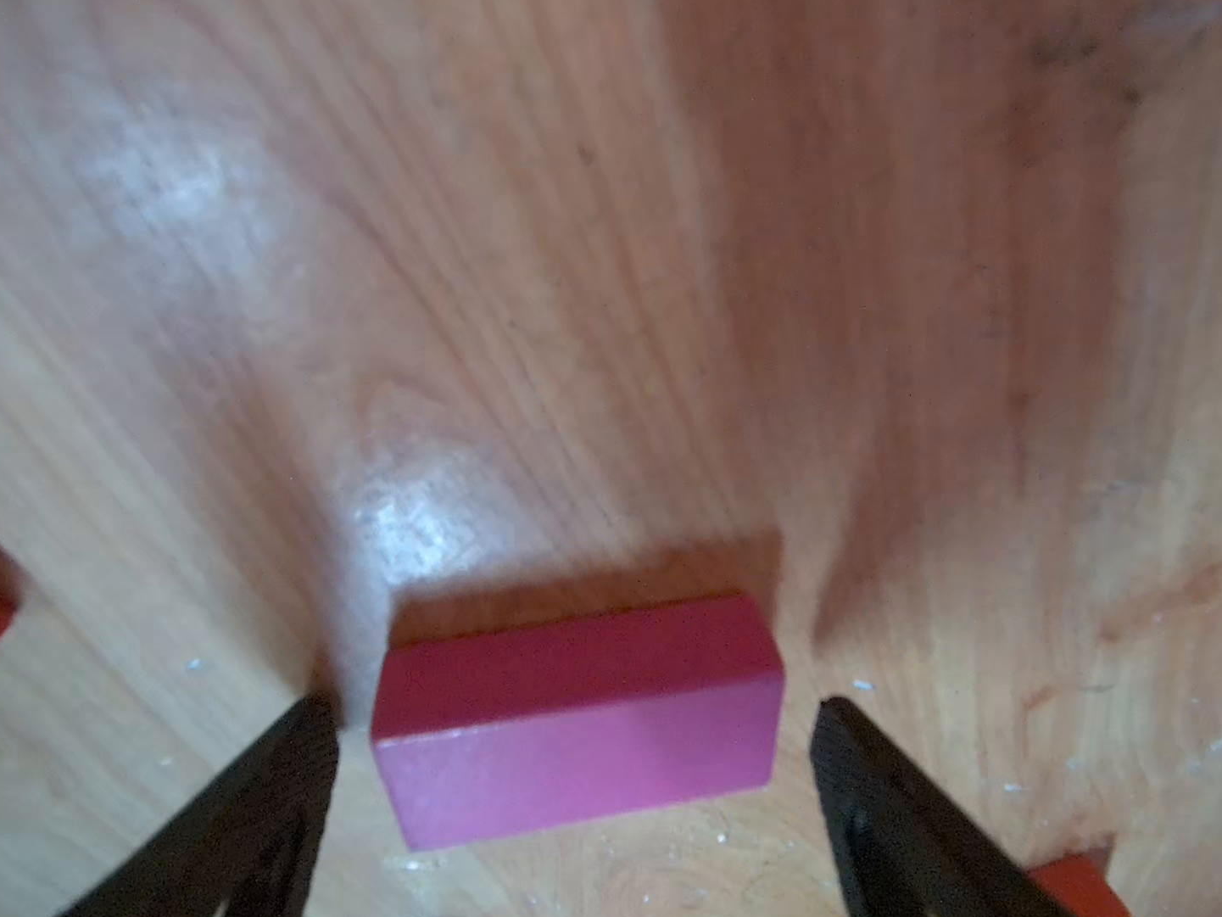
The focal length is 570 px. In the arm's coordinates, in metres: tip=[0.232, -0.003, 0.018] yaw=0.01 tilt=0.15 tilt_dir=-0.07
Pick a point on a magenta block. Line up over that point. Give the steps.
Magenta block: at (569, 721)
Spot straight below the gripper: (569, 726)
Offset right in the image ≈ -0.002 m
Offset up in the image ≈ 0.013 m
Image right, in the arm's axes = (cos(yaw), sin(yaw)) = (cos(0.01), sin(0.01)) = (1.000, 0.010)
Image up, in the arm's axes = (-sin(yaw), cos(yaw)) = (-0.010, 1.000)
Move = offset right × image right + offset up × image up = -0.002 × (1.000, 0.010) + 0.013 × (-0.010, 1.000) = (-0.002, 0.013) m
Target = tip + move = (0.232, -0.003) + (-0.002, 0.013) = (0.230, 0.010) m
Length of the move = √((-0.002)² + 0.013²) = 0.013 m
Already lined up (within 0.02 m)? 0.013 < 0.02, so yes
